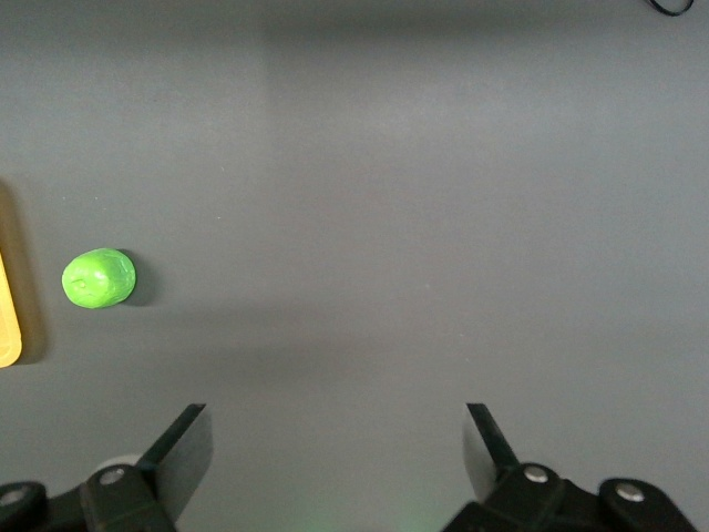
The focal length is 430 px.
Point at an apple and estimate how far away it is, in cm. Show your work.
Pixel: (99, 277)
Edge pixels: (90, 251), (108, 306)
Span in pixels = sqrt((108 - 90)^2 + (306 - 251)^2) = 58 px
True span: about 7.3 cm
Distance from the camera = focal length * true span / span in pixels = 430 * 7.3 / 58 = 54.1 cm
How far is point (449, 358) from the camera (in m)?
0.60
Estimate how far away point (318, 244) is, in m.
0.57
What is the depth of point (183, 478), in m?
0.13
